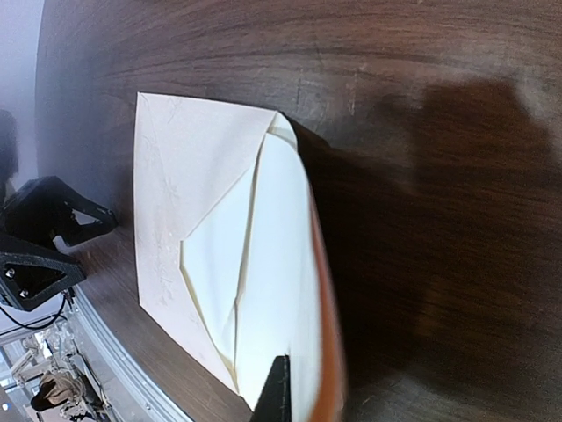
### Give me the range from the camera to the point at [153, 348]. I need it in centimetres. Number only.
23.1

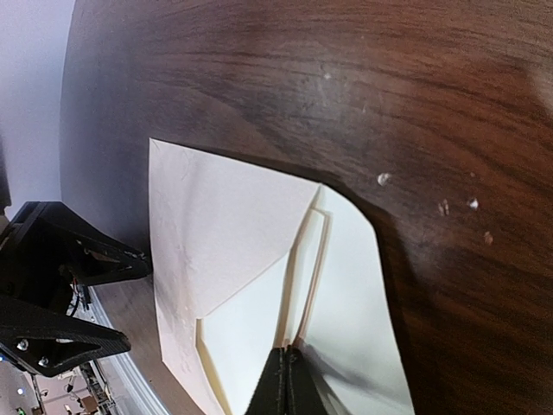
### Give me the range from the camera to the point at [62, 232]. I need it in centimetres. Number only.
14.5

